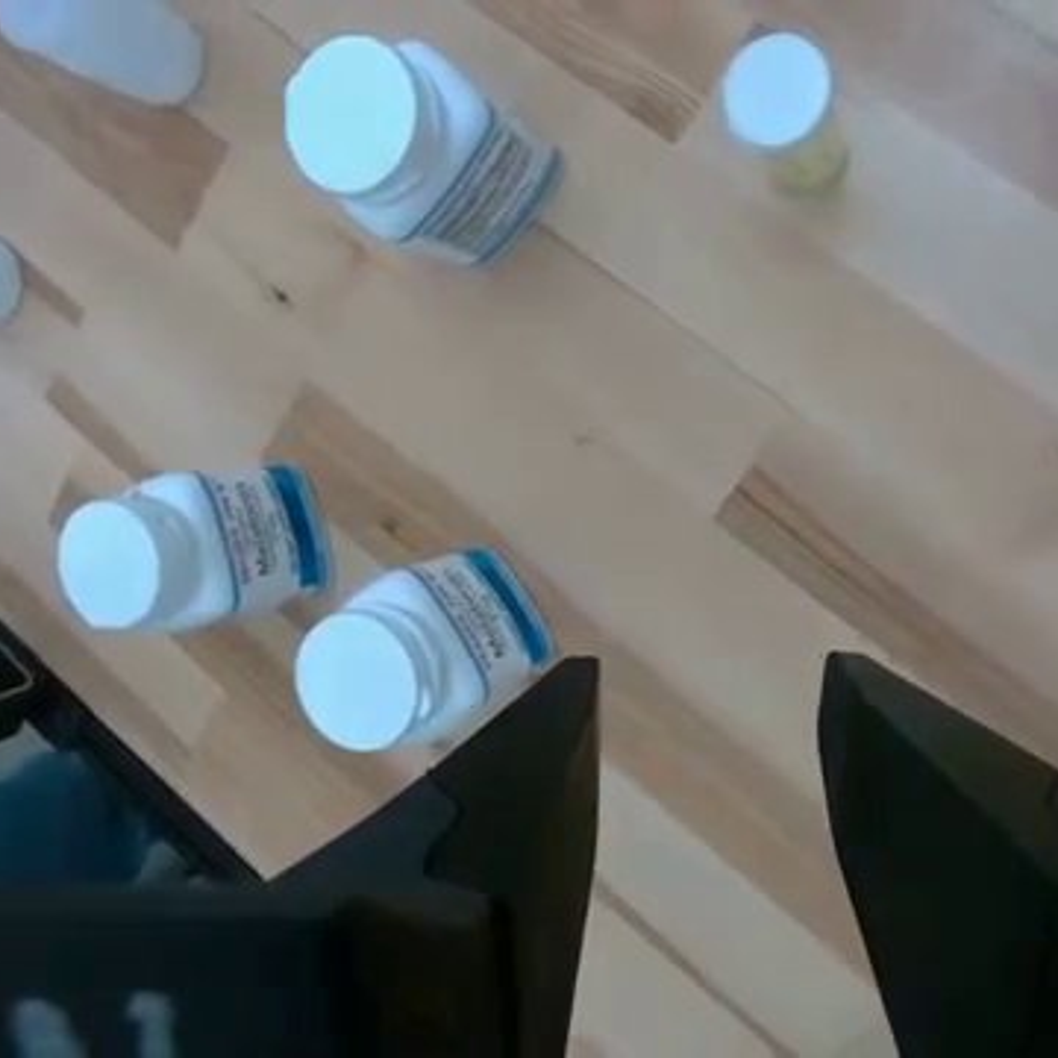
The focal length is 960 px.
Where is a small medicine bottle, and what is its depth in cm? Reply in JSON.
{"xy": [430, 163], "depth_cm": 24.9}
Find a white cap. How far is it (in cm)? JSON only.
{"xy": [777, 83], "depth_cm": 23.0}
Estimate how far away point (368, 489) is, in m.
0.349
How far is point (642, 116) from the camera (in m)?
0.302
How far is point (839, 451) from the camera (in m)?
0.296
